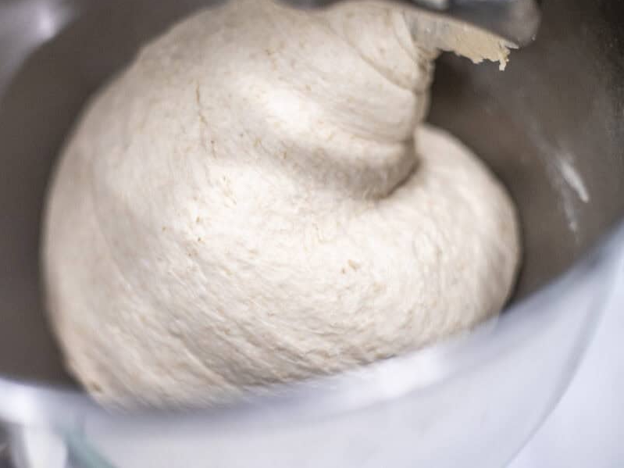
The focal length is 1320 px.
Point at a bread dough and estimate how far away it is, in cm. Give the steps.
Position in the image: (267, 208)
Edges: (47, 289), (504, 52)
Size in pixels = sqrt((504 - 47)**2 + (289 - 52)**2) = 515 px
Actual size ~ 16.0 cm
Distance from the camera = focal length * actual size / size in pixels = 1320 * 16.0 / 515 = 41.0 cm
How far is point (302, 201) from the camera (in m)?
0.409
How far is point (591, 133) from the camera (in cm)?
41.1
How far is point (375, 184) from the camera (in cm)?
42.0
